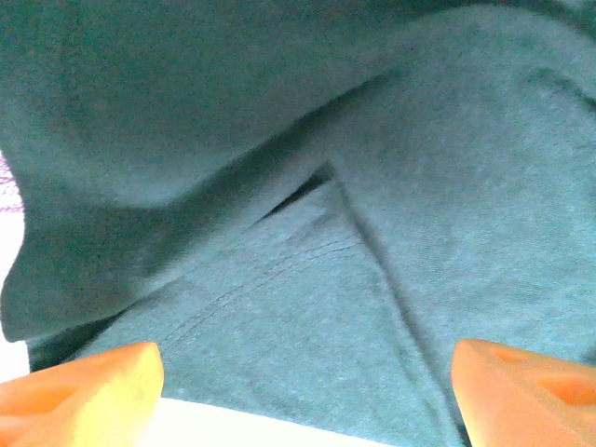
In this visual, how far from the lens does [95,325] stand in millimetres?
117

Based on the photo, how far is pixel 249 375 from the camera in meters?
0.14

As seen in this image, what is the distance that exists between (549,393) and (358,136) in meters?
0.07

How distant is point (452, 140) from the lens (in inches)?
4.33

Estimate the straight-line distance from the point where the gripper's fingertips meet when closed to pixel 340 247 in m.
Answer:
0.04

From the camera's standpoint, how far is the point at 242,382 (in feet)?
0.46

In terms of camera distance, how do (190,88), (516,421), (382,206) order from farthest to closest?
(382,206) → (190,88) → (516,421)

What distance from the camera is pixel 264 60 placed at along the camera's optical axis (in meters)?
0.09

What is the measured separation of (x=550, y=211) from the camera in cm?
13.1

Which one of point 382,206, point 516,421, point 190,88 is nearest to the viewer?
point 516,421

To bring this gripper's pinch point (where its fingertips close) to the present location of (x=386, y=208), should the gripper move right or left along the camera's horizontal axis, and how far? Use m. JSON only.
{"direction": "right", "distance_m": 0.025}

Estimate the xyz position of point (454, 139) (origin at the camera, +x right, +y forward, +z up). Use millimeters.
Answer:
(47, 110, 26)

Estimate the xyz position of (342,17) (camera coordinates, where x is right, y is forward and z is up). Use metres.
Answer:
(0.010, 0.089, 0.051)

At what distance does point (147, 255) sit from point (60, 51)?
0.06 meters

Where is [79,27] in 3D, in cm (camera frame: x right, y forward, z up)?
(-4.9, 7.9, 4.3)

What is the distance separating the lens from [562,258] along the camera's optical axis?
0.14m

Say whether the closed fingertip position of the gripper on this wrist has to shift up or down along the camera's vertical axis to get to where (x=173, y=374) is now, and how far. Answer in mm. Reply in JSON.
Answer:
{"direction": "down", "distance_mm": 21}

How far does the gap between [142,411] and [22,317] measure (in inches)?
2.15

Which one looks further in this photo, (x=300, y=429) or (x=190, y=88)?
(x=300, y=429)

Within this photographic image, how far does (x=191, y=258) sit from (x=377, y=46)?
3.14 inches

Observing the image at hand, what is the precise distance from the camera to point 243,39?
8.7 cm

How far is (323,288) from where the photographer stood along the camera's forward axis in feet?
0.42

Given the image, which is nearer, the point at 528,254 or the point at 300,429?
the point at 528,254

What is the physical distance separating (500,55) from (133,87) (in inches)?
3.85

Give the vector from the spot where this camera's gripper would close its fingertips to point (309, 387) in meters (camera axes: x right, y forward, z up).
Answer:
(0.002, 0.057, -0.034)

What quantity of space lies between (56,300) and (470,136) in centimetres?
13.4

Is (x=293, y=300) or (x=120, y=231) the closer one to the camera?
(x=120, y=231)
